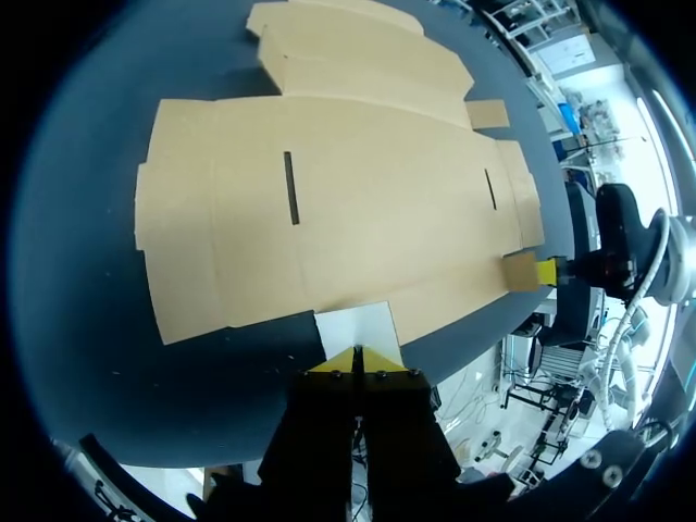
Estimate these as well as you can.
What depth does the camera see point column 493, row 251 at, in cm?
approx. 19.6 centimetres

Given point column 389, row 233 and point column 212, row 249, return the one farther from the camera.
point column 389, row 233

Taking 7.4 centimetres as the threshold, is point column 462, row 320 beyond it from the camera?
yes

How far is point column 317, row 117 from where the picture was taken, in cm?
approx. 12.5 centimetres

